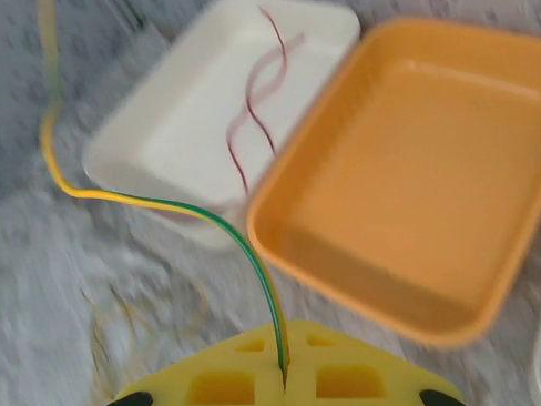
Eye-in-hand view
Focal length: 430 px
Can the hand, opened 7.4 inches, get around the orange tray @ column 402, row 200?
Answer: nope
